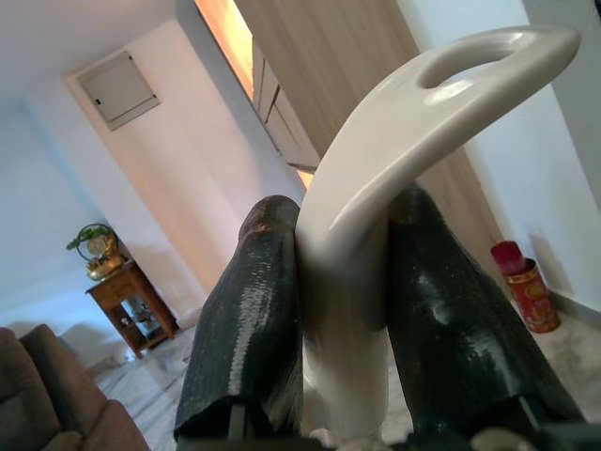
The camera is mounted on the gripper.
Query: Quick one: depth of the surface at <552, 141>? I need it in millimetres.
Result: 900 millimetres
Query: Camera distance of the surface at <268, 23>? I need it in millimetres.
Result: 1105 millimetres
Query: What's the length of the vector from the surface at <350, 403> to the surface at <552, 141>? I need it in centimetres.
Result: 102.9 centimetres
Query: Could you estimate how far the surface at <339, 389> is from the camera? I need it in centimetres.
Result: 9.2 centimetres
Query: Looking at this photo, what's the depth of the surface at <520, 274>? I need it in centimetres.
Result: 113.1 centimetres
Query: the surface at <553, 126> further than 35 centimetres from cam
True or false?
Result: true
